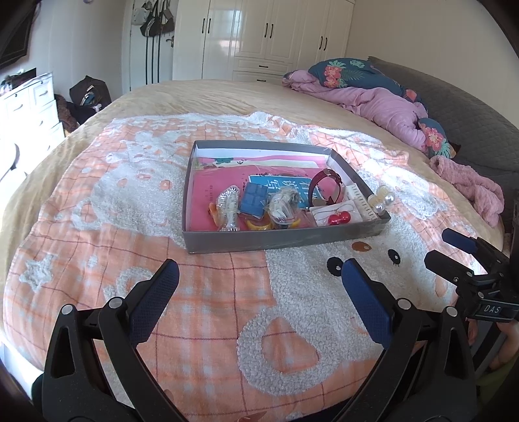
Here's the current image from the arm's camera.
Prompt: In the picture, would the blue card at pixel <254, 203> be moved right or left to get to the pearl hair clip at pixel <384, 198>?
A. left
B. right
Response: B.

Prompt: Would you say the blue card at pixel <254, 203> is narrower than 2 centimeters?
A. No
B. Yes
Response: A.

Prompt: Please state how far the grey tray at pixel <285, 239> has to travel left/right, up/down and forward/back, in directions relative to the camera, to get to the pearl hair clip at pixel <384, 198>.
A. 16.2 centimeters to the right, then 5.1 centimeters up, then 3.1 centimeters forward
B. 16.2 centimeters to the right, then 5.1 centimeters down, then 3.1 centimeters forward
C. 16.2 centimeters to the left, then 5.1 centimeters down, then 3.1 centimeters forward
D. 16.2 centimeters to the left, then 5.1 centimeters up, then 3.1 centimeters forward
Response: A.

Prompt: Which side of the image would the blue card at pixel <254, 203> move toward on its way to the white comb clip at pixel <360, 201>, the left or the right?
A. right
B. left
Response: A.

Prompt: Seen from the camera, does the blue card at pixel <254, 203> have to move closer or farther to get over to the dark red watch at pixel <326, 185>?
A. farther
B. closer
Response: A.

